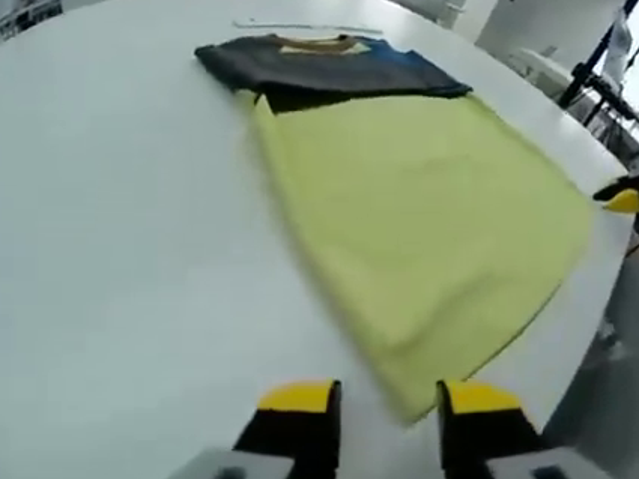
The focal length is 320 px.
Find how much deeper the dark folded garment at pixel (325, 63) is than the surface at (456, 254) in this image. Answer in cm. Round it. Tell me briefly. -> 14 centimetres more distance.
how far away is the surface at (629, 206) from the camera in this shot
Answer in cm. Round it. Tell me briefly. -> Somewhere near 25 centimetres.
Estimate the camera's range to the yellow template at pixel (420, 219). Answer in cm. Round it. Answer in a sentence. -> The yellow template at pixel (420, 219) sits about 20 centimetres away.
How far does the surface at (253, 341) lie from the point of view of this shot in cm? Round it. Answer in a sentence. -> The camera is 14 centimetres from the surface at (253, 341).
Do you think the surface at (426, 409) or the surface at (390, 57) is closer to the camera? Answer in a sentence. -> Pretty sure it's the surface at (426, 409).
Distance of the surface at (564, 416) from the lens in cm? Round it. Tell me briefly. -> Roughly 13 centimetres from the viewpoint.
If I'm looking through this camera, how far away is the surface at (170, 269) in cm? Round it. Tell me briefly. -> Roughly 15 centimetres from the viewpoint.
